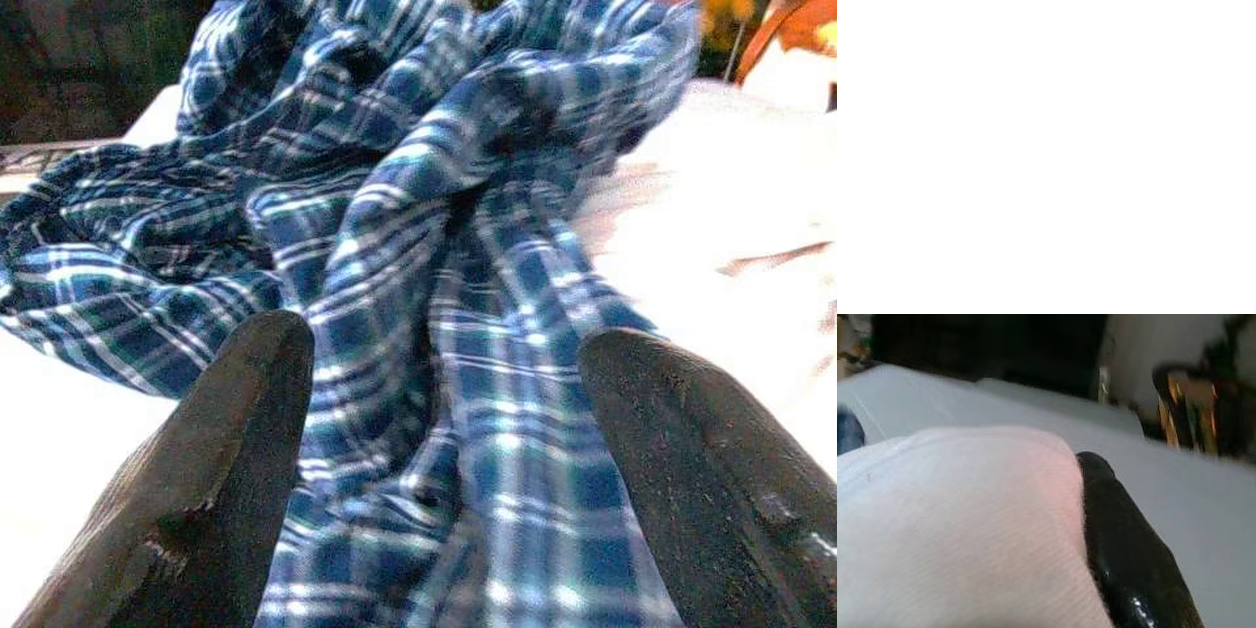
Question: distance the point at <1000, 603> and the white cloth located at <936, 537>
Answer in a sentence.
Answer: They're about 2cm apart.

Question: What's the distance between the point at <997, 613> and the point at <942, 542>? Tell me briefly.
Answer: Looks like 2cm.

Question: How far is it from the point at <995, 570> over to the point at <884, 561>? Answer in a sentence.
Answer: My estimate is 2cm.

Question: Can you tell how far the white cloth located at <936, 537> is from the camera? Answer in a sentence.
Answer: The camera is 8cm from the white cloth located at <936, 537>.

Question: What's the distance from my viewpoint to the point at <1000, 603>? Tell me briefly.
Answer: About 7cm.

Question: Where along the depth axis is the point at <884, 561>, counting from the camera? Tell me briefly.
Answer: Around 7cm.

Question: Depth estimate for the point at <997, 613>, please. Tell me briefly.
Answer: Roughly 7cm from the viewpoint.

